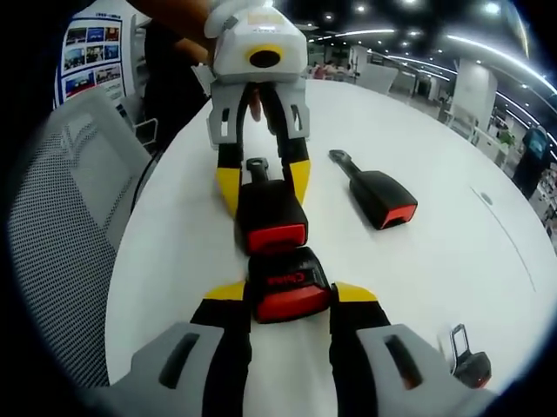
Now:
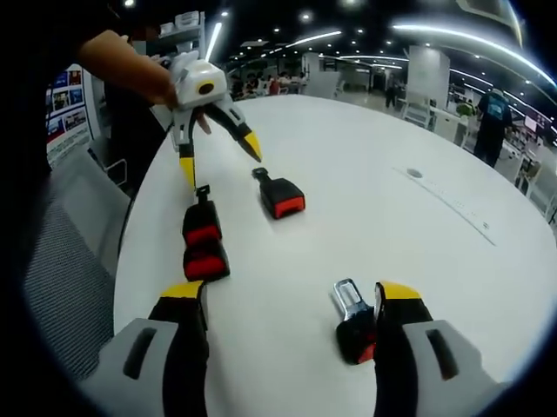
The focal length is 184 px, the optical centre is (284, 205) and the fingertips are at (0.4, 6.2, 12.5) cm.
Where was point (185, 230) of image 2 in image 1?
[244, 222]
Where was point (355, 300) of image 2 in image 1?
[465, 347]
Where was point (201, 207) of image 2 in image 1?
[267, 190]
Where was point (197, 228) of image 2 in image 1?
[268, 225]
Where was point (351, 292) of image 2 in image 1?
[461, 337]
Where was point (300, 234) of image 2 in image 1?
[407, 252]
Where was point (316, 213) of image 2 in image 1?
[419, 227]
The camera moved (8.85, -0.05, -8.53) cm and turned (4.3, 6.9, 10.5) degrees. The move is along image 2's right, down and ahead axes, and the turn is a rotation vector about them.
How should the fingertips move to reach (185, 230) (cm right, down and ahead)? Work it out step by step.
Match in image 1: (244, 222)
Lens distortion: too large to triangulate
Depth by eye ≈ 20.7 cm
Right of the camera ≈ -12.4 cm
Down from the camera ≈ 3.2 cm
Offset = (right, down, depth) - fingertips = (-12.4, 3.2, 20.7) - (0.4, 6.2, 12.5) = (-12.8, -3.0, 8.2) cm
Between the fingers? no
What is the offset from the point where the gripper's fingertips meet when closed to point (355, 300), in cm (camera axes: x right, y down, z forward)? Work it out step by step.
Match in image 1: (465, 347)
Lens distortion: too large to triangulate
Depth by eye ≈ 15.4 cm
Right of the camera ≈ 7.0 cm
Down from the camera ≈ 9.3 cm
Offset = (right, down, depth) - fingertips = (7.0, 9.3, 15.4) - (0.4, 6.2, 12.5) = (6.6, 3.1, 2.9) cm
Between the fingers? no
